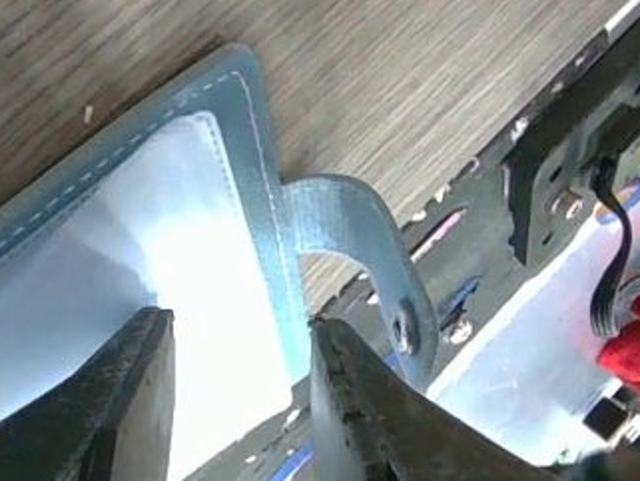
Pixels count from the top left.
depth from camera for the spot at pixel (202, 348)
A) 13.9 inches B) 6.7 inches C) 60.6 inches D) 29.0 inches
B

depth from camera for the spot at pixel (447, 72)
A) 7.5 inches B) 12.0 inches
A

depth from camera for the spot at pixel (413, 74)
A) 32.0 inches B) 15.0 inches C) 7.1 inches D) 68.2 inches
C

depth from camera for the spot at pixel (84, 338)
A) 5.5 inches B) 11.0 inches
A

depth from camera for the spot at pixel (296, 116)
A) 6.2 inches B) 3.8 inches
A

